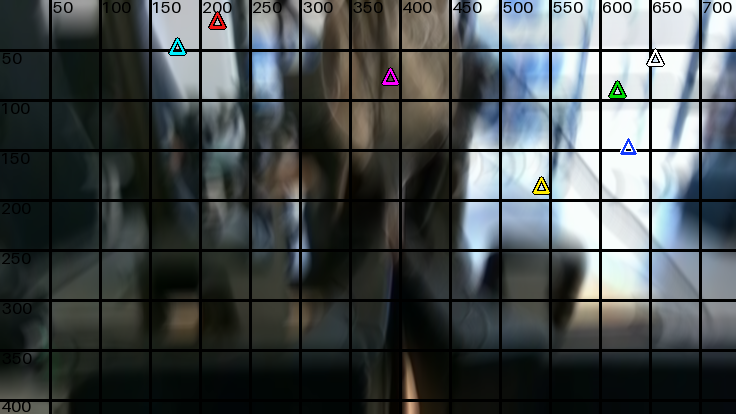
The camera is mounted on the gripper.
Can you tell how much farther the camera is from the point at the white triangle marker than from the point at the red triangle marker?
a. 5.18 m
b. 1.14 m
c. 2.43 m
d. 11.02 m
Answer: b. 1.14 m
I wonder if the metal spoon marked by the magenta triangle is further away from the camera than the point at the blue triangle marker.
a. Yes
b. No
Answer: b. No
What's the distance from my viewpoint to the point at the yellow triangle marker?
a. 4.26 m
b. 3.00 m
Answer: a. 4.26 m
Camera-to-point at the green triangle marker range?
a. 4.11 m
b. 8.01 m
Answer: a. 4.11 m
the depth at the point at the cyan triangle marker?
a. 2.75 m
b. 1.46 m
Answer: a. 2.75 m
